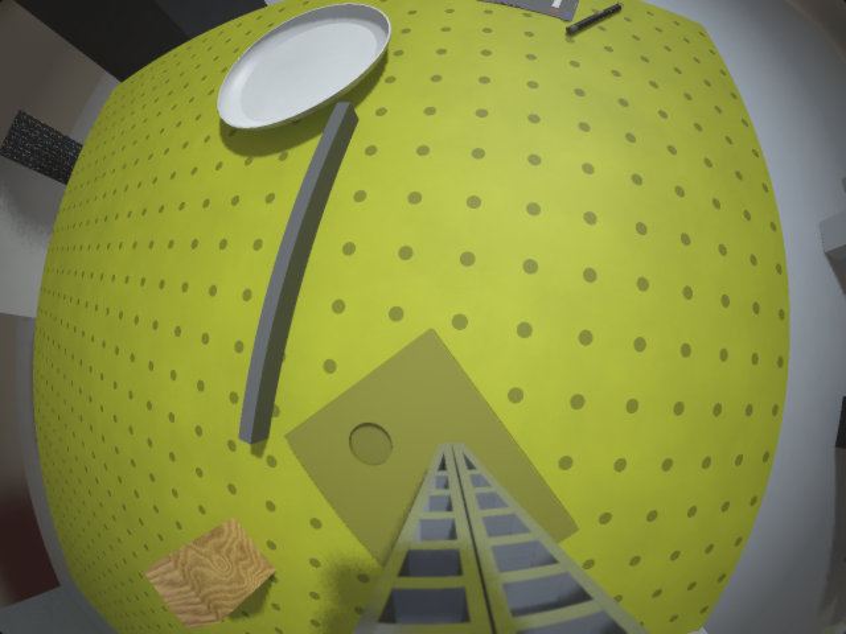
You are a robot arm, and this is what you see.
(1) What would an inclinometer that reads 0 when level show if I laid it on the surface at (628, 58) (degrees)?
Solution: 0 degrees
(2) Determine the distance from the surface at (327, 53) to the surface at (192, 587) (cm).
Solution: 37.3 cm
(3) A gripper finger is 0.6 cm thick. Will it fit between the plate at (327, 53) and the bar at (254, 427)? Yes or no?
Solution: yes
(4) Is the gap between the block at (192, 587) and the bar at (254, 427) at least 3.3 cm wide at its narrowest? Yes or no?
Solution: yes
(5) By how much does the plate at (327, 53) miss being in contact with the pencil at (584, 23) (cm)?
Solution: 13.6 cm
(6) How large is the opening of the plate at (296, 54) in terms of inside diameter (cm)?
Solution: 14.9 cm
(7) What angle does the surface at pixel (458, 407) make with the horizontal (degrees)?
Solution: 0 degrees
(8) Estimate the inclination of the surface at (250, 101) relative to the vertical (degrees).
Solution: 90 degrees
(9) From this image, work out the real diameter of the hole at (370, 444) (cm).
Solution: 2.2 cm
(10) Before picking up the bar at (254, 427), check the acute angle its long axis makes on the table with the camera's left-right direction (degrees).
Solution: 76 degrees
